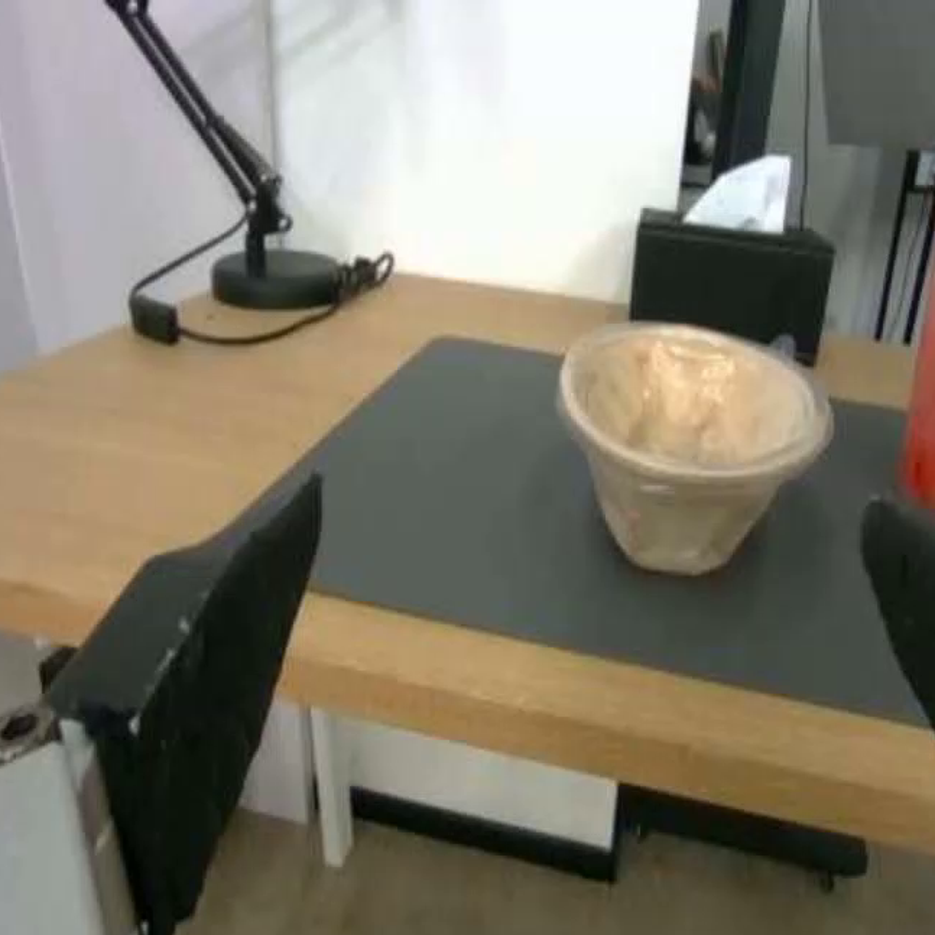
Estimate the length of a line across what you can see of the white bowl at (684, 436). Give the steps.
Physical size ≈ 14.2 cm
Edges: (575, 342), (766, 508)
Apparent size = sqrt((766 - 575)^2 + (508 - 342)^2) = 253 px
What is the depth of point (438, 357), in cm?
64.9
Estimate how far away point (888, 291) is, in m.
2.78
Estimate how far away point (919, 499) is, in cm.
47.9
